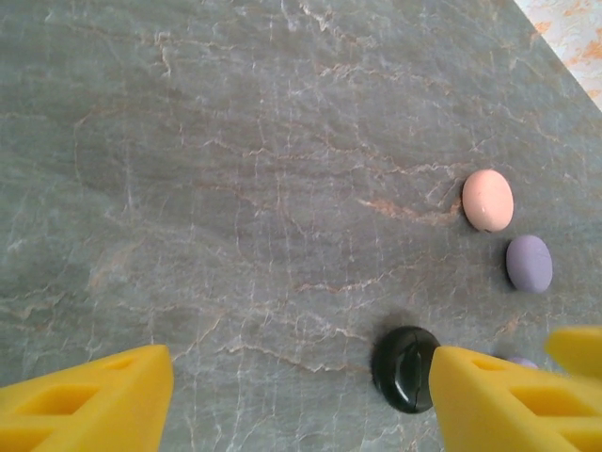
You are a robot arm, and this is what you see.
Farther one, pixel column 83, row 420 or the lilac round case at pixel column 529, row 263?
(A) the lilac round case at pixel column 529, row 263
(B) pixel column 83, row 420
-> A
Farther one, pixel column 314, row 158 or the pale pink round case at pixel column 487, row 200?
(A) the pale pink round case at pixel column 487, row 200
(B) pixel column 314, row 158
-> A
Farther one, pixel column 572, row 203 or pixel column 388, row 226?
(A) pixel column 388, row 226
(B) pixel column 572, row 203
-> B
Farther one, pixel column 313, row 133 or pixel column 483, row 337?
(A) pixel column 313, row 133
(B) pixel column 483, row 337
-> B
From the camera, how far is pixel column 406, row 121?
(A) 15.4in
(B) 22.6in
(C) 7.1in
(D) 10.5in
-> D
